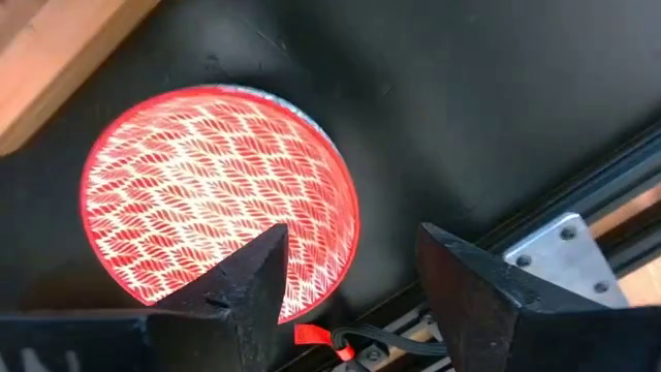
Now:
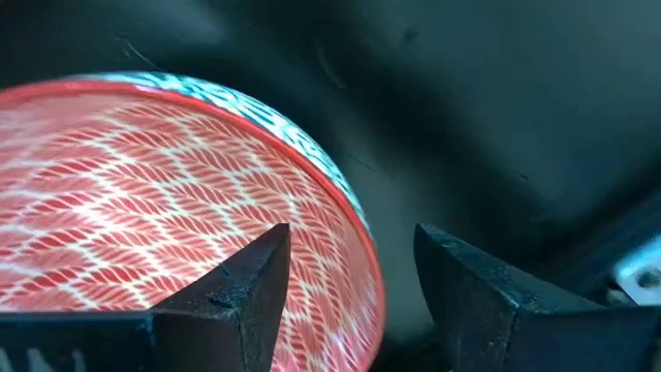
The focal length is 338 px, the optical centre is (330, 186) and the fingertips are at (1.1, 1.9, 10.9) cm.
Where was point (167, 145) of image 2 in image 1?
[228, 130]
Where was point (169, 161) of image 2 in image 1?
[225, 142]
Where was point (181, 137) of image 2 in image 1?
[238, 127]
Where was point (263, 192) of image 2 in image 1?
[283, 172]
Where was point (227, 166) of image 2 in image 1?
[263, 151]
